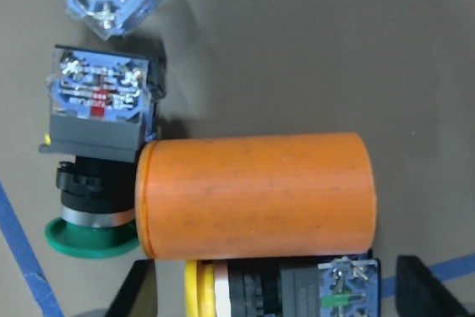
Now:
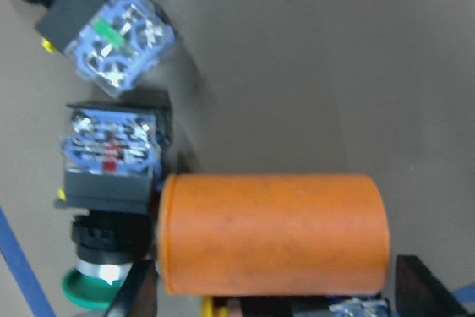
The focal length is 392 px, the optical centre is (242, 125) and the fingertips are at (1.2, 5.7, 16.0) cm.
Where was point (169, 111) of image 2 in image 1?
[164, 62]
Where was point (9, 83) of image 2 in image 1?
out of view
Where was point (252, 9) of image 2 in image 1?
out of view
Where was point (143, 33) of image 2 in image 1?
out of view
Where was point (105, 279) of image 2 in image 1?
[89, 227]
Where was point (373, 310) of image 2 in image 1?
[362, 269]
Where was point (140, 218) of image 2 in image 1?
[128, 166]
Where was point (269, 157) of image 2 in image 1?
[266, 116]
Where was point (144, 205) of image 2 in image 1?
[132, 153]
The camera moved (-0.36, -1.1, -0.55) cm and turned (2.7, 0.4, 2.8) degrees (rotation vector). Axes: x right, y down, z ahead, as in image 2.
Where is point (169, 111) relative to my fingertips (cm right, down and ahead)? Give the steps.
In image 1: (164, 62)
Lens distortion: small
Corrected for the turn = (164, 62) rotated by (-2.7, -0.4, -2.8) degrees = (159, 85)
Disparity in y = 85 - 111 = -26 px
Pixels from centre = 85 - 125 = -40 px
Depth = (focal length * move down - pixels from centre * move ahead) / disparity = (392 * (-1.1) - (-40) * (-0.55)) / (-26) = (-431.2 - 22) / (-26) = -453.2 / (-26) = 17.4 cm
Right of the camera = (x - centre x) * depth / focal length = (169 - 242) * 17.4 / 392 = -3.2 cm
Down from the camera = (y - centre y) * depth / focal length = (111 - 125) * 17.4 / 392 = -0.6 cm
Offset = (right, down, depth) - fingertips = (-3.2, -0.6, 17.4) - (1.2, 5.7, 16.0) = (-4.4, -6.3, 1.4) cm
If I closed now, would that point be between the fingertips? no
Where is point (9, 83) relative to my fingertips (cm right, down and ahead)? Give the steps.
In image 1: out of view, so can't triangulate
Estimated depth ≈ 17.1 cm
Right of the camera = (x - centre x) * depth / focal length = (9 - 242) * 17.1 / 392 = -10.2 cm
Down from the camera = (y - centre y) * depth / focal length = (83 - 125) * 17.1 / 392 = -1.8 cm
Offset = (right, down, depth) - fingertips = (-10.2, -1.8, 17.1) - (1.2, 5.7, 16.0) = (-11.4, -7.5, 1.1) cm
If I closed now, would that point be between the fingertips? no
